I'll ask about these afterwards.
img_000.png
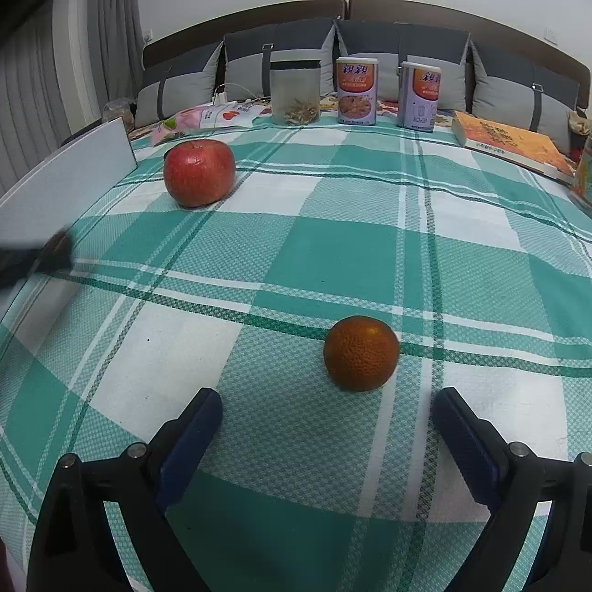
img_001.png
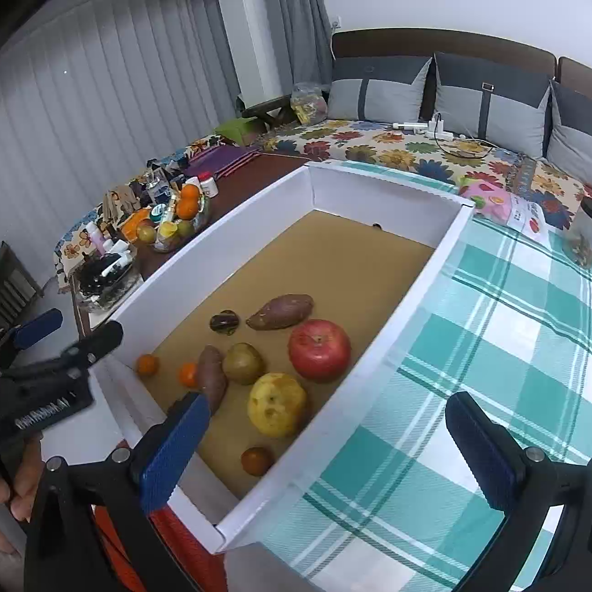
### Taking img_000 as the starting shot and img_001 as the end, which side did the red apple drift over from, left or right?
left

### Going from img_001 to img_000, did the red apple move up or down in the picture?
up

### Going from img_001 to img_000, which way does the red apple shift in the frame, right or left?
left

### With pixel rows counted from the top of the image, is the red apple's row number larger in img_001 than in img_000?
yes

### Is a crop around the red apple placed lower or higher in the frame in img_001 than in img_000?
lower

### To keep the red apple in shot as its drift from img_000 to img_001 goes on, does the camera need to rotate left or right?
right

